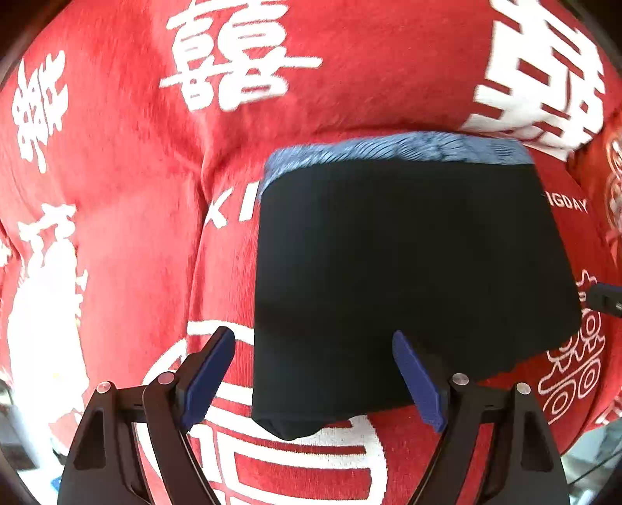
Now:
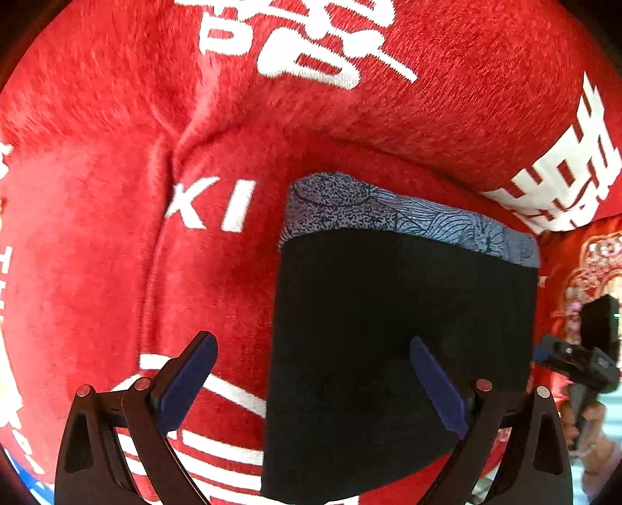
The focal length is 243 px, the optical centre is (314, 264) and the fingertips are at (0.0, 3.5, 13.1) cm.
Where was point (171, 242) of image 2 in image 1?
[208, 240]
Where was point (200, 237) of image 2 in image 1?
[226, 230]
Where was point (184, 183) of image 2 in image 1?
[213, 199]
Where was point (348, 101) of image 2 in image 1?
[291, 101]
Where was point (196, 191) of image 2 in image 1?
[221, 201]
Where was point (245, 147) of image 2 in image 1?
[249, 162]
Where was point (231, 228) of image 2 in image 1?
[245, 218]
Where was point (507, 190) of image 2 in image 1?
[481, 113]
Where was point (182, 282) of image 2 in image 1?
[215, 263]
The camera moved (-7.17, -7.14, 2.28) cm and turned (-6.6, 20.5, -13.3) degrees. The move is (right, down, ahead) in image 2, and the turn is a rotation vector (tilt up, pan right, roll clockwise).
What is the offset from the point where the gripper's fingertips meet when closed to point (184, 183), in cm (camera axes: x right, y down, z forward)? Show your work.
In image 1: (213, 199)
Lens distortion: significant, but it mostly cancels in the depth
Without the rotation = (213, 199) rotated by (6.6, -20.5, 13.3) degrees = (108, 106)
Shift in y = 106 − 183 = -77 px
Pixels from centre = 106 − 264 = -158 px
Depth = (focal length × move down − pixels from centre × move ahead) ÷ shift = (243 × (-7.14) − (-158) × 2.28) ÷ (-77) = (-1735.02 − (-360.24)) ÷ (-77) = -1374.78 ÷ (-77) = 17.9 cm
Right of the camera ≈ -11.2 cm
Down from the camera ≈ -6.9 cm
Offset = (right, down, depth) − fingertips = (-11.2, -6.9, 17.9) − (0.0, 3.5, 13.1) = (-11.2, -10.4, 4.8) cm
Would the fingertips close on that exact spot? no
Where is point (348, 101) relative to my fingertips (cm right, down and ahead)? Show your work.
In image 1: (291, 101)
Lens distortion: significant, but it mostly cancels in the depth
Without the rotation = (291, 101) rotated by (6.6, -20.5, 13.3) degrees = (241, 29)
Shift in x = 241 − 348 = -107 px
Pixels from centre = 241 − 314 = -73 px
Depth = (focal length × move right − pixels from centre × move ahead) ÷ shift = (243 × (-7.17) − (-73) × 2.28) ÷ (-107) = (-1742.31 − (-166.44)) ÷ (-107) = -1575.87 ÷ (-107) = 14.7 cm
Right of the camera ≈ 2.5 cm
Down from the camera ≈ -11.9 cm
Offset = (right, down, depth) − fingertips = (2.5, -11.9, 14.7) − (0.0, 3.5, 13.1) = (2.5, -15.4, 1.6) cm
Would the fingertips close on that exact spot? no
